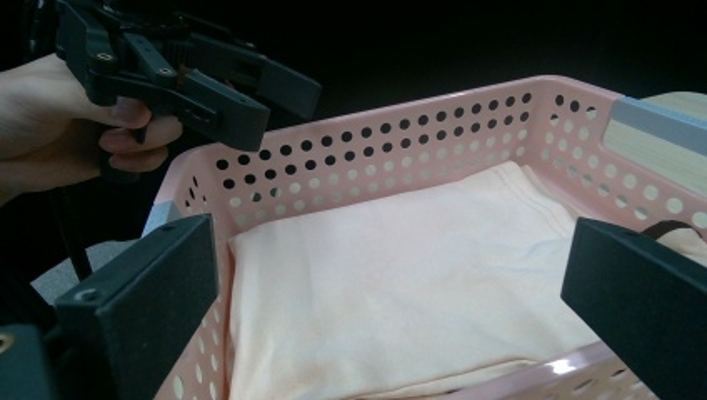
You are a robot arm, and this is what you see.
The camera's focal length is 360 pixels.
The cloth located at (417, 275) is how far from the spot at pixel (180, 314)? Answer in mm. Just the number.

184

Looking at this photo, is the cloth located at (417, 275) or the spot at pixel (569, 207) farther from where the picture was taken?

spot at pixel (569, 207)

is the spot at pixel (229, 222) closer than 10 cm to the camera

no

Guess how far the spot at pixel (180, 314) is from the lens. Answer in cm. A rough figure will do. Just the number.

7

